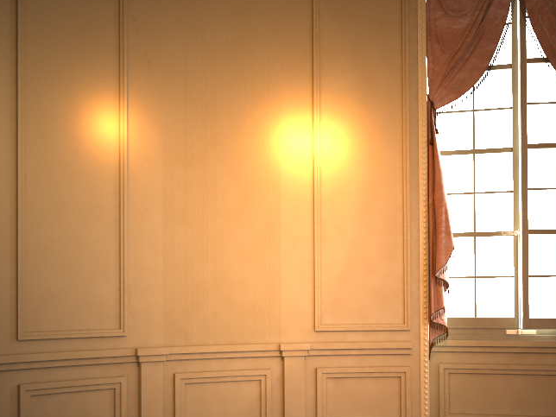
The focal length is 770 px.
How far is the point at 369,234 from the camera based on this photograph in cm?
555

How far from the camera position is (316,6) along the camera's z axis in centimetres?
569

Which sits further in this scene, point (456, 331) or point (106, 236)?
point (456, 331)

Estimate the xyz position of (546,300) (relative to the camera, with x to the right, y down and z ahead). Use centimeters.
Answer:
(194, 65, 540)

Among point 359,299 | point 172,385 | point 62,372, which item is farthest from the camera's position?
point 359,299

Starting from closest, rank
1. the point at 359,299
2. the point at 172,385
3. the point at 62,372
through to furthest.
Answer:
the point at 62,372 → the point at 172,385 → the point at 359,299

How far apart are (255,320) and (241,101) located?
1.55 meters

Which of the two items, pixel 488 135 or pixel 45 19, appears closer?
pixel 45 19

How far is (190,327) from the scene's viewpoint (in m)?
5.21

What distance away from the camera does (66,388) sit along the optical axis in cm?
473

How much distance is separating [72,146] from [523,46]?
3240mm

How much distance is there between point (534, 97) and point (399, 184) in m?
1.16

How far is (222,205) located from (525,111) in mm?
2286

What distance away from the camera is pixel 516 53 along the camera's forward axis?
18.8ft

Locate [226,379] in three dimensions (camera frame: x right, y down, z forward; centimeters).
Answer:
(-36, 118, 524)

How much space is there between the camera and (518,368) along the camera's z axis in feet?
17.9

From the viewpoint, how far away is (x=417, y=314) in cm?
547

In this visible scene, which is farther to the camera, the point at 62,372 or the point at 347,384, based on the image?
the point at 347,384

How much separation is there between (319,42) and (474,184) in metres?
1.54

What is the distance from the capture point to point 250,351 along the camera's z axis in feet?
17.4

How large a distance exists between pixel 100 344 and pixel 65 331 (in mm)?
250

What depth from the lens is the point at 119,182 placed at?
5097mm

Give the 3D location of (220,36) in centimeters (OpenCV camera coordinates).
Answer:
(-40, -119, 552)
